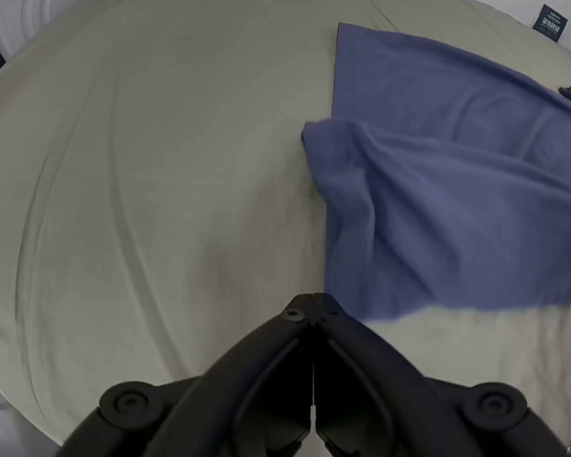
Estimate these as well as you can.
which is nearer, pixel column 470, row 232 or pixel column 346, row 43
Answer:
pixel column 470, row 232
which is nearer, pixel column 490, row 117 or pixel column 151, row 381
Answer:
pixel column 151, row 381
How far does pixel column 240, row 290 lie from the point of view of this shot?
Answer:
16.0 centimetres
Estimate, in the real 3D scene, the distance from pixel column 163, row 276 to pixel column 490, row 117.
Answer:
35.8 centimetres
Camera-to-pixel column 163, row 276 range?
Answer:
16.2 centimetres
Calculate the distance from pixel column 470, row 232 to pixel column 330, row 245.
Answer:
11.1 centimetres
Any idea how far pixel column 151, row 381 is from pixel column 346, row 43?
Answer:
38.4 centimetres
